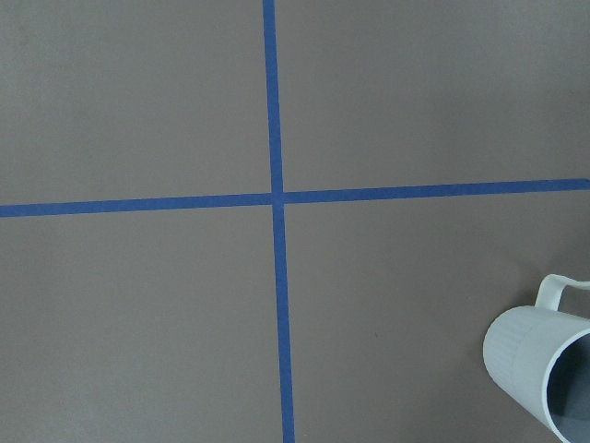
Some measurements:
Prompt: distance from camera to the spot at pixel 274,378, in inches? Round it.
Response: 14 inches.

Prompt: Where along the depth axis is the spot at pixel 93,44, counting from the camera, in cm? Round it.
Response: 37 centimetres.

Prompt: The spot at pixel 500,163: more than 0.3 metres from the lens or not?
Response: Yes.

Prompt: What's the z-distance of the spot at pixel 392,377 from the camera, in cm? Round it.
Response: 36 centimetres.

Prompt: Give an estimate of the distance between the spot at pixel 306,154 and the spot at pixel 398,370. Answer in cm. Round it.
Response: 20 centimetres.

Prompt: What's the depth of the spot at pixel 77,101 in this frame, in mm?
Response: 365 millimetres.

